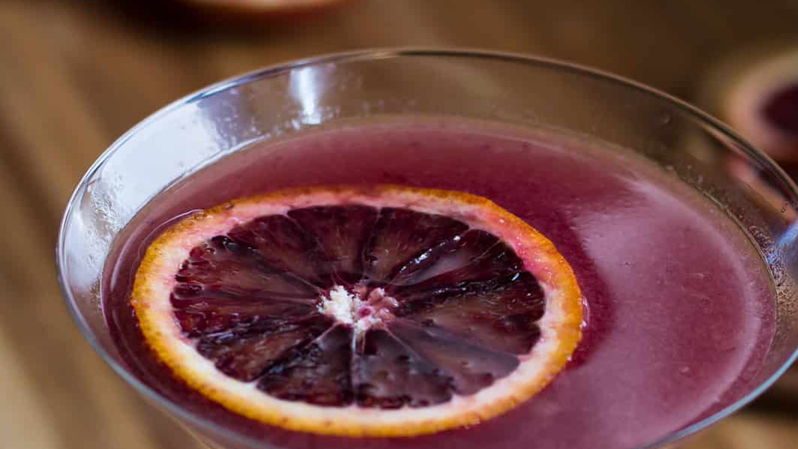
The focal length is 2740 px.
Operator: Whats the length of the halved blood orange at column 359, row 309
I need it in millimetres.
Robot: 64
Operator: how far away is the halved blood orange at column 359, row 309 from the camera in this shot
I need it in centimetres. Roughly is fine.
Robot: 39
